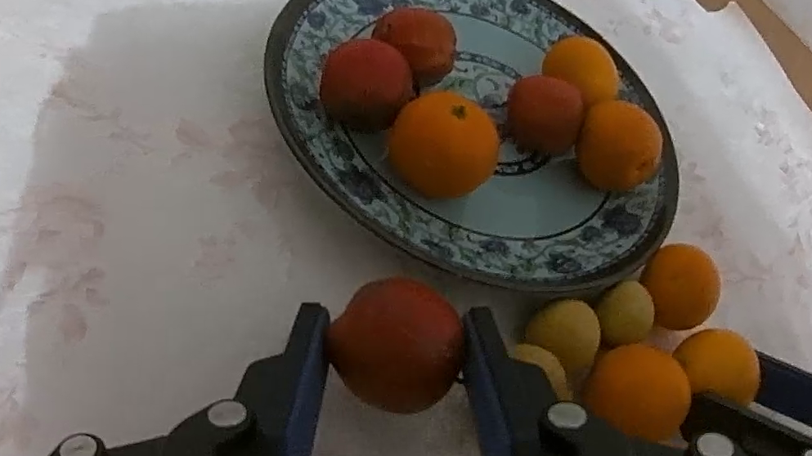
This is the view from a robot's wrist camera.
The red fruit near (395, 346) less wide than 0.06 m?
Yes.
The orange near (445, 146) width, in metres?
0.034
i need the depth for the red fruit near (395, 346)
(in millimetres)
105
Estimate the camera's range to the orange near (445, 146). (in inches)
6.0
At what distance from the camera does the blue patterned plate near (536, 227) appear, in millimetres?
173
